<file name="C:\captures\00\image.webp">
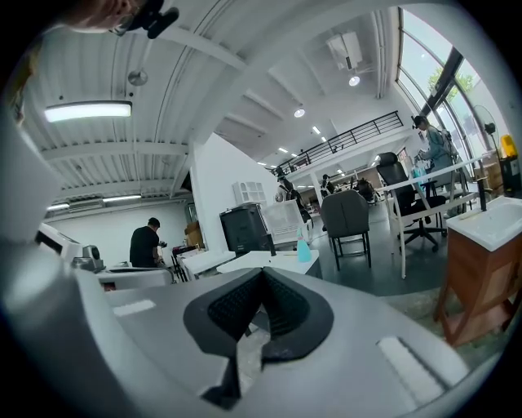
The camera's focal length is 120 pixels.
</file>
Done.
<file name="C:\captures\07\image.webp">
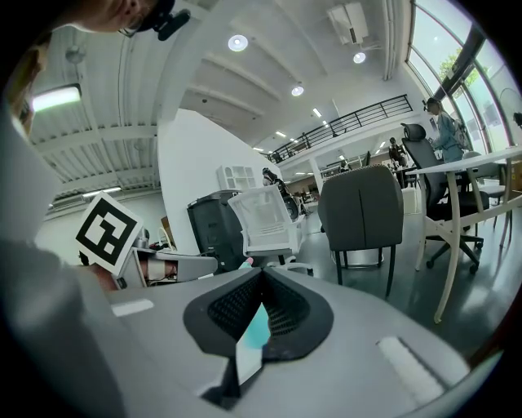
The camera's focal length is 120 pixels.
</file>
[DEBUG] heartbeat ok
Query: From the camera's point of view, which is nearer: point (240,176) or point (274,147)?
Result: point (240,176)
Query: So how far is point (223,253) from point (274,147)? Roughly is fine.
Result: 22 feet
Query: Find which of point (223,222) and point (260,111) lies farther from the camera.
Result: point (260,111)
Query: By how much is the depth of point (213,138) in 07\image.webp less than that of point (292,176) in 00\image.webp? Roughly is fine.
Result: 11 feet
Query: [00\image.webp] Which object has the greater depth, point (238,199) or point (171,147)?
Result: point (238,199)
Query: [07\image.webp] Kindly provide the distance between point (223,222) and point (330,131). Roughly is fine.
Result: 18 feet
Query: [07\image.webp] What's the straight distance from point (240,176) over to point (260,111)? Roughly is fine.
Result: 15 feet
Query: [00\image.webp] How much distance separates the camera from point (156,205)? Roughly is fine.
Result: 12 feet
